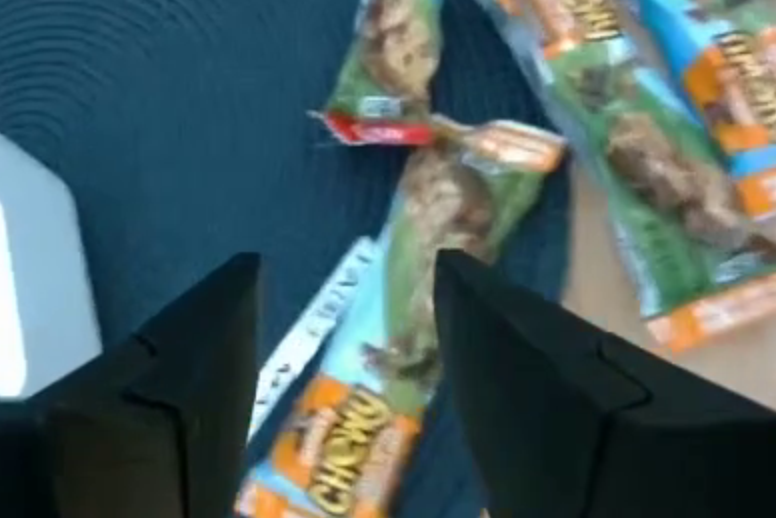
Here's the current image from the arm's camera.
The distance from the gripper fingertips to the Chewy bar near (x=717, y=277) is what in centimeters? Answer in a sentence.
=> That's about 11.8 cm.
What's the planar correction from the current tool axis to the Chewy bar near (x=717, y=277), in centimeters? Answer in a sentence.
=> Shift 10.1 cm right and 2.9 cm down.
